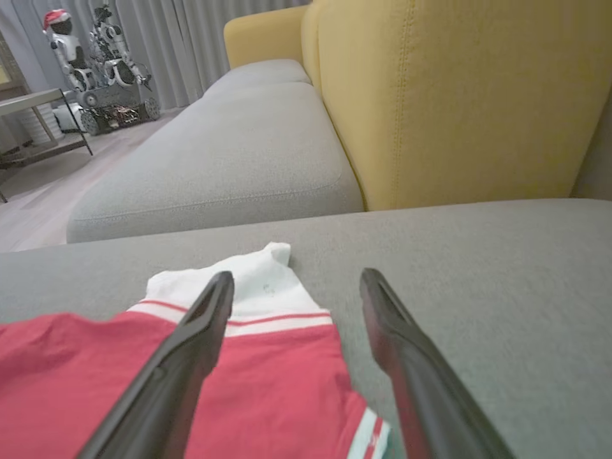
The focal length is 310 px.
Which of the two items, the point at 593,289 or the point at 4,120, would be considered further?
the point at 4,120

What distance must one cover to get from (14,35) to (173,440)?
4.265m

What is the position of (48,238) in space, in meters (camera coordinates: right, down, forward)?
(-1.052, 0.035, 1.217)

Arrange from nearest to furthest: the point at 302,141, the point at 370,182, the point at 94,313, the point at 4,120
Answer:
the point at 94,313 < the point at 370,182 < the point at 302,141 < the point at 4,120

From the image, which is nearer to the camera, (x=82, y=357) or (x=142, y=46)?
(x=82, y=357)

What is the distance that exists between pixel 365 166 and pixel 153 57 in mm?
3568

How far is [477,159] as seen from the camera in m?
0.453

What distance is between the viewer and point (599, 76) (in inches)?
15.97

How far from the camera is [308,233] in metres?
0.338

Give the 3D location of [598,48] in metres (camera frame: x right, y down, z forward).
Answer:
(0.350, -0.218, 0.387)

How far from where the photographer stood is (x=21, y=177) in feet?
6.659

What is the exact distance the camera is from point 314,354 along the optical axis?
0.613 ft

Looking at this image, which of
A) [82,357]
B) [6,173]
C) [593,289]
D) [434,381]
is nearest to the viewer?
[434,381]

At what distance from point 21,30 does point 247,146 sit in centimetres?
386.8

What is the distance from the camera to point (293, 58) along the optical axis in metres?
2.524

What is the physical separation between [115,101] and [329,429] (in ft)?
11.479

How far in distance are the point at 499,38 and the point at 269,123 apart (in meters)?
0.526

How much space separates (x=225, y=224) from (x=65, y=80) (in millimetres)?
3931

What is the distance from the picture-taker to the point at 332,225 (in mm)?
351

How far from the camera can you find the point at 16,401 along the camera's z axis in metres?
0.182

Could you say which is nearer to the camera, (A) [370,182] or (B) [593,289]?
(B) [593,289]

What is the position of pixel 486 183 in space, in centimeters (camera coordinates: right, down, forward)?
(26.2, -6.6, 47.2)

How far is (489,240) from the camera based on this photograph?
0.963ft
